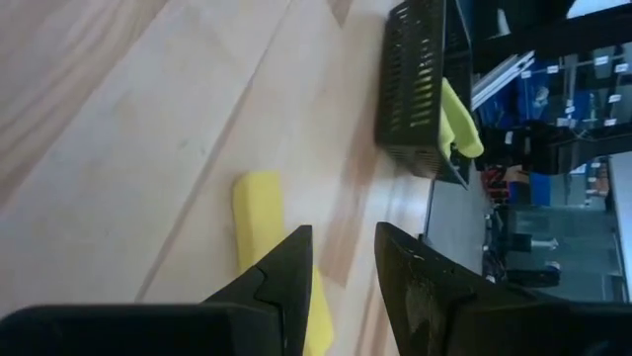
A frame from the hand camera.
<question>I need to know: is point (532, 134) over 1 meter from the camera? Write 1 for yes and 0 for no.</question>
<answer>0</answer>
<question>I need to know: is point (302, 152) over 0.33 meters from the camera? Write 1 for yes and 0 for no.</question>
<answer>0</answer>
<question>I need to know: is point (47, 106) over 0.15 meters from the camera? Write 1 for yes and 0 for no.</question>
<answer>0</answer>
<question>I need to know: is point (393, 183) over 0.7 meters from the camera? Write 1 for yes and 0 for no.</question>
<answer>0</answer>
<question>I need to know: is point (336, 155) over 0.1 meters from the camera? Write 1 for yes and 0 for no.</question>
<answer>1</answer>
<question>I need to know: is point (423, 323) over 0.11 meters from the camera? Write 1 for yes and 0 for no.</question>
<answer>0</answer>
